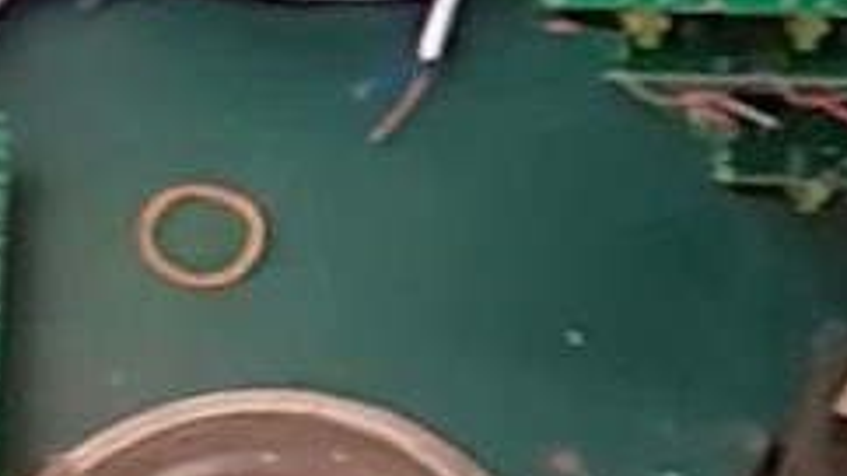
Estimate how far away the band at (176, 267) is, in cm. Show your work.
Edges: (132, 236), (270, 236)
Real size: about 3.7 cm
Size in the image = 270 - 132 = 138 px
Focal length: about 2020 px
Distance = focal length * real size / size in the image = 2020 * 3.7 / 138 = 54.2 cm
